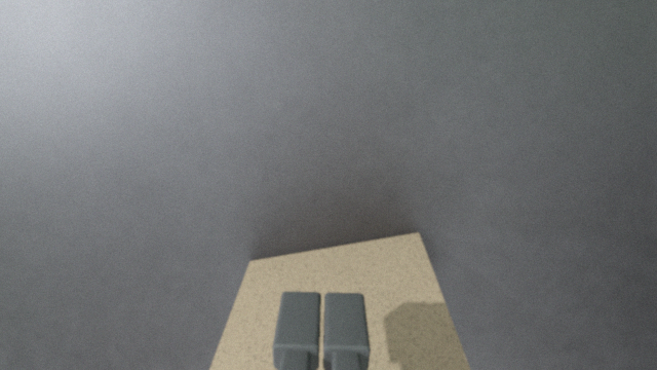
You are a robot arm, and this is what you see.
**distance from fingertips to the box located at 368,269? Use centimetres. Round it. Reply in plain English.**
Measured from the fingertips, the box located at 368,269 is 6cm away.

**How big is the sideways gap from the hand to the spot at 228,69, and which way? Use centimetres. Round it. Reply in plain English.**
I need to move sideways to line up with the spot at 228,69, and the move is 4cm to the left.

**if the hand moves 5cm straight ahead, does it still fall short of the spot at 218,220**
Yes

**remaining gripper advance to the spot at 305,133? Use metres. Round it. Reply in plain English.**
The axial distance from the jaws to the spot at 305,133 is 0.08m.

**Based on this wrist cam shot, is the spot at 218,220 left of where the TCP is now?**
Yes

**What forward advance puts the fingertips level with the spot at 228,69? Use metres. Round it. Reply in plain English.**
Moving straight along its axis, the tool tip reaches the level of the spot at 228,69 after 0.08m.

